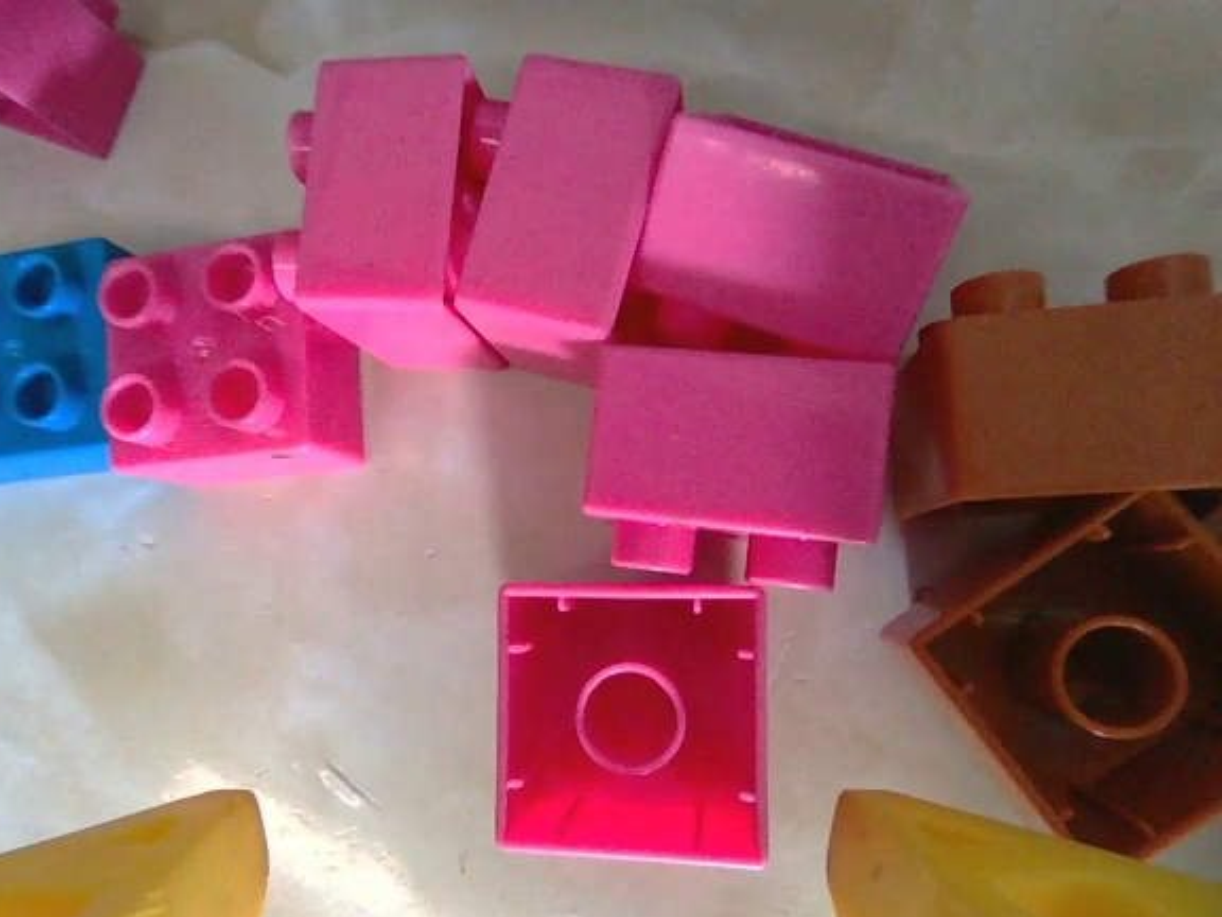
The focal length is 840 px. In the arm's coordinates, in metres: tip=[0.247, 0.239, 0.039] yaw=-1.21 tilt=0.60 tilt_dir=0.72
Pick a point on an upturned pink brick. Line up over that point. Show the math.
Upturned pink brick: at (629, 724)
Spot straight below the gripper: (559, 822)
Gap right in the image ≈ 0.008 m
Gap up in the image ≈ 0.011 m
Image right, in the arm's axes = (cos(yaw), sin(yaw)) = (cos(-1.21), sin(-1.21)) = (0.353, -0.936)
Image up, in the arm's axes = (-sin(yaw), cos(yaw)) = (0.936, 0.353)
Move = gap right × image right + gap up × image up = 0.008 × (0.353, -0.936) + 0.011 × (0.936, 0.353) = (0.013, -0.004) m
New position = tip + move = (0.247, 0.239) + (0.013, -0.004) = (0.260, 0.235) m
Distance to move = √(0.013² + (-0.004)²) = 0.014 m
Lined up to begin with (within 0.02 m)? 0.014 < 0.02, so yes
